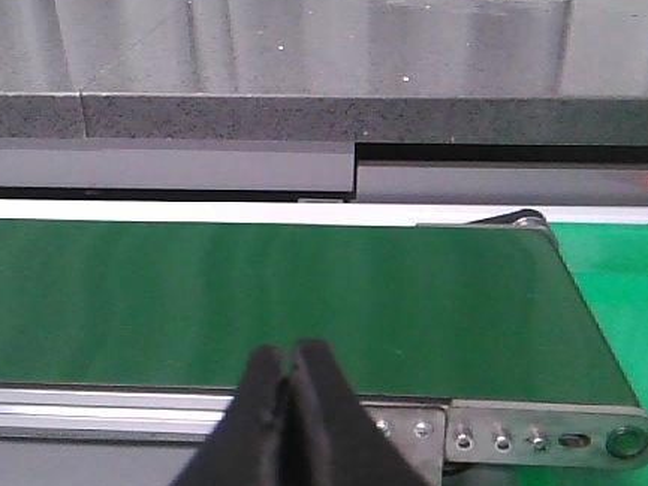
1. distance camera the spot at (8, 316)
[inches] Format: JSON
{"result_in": 13.4}
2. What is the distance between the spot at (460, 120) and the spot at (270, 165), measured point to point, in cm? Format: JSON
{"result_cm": 15.7}
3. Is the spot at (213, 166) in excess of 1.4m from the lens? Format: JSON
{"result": false}
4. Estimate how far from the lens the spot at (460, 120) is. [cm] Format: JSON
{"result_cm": 57.3}
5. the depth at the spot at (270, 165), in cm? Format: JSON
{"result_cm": 60.7}
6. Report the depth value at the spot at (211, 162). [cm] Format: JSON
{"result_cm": 60.5}
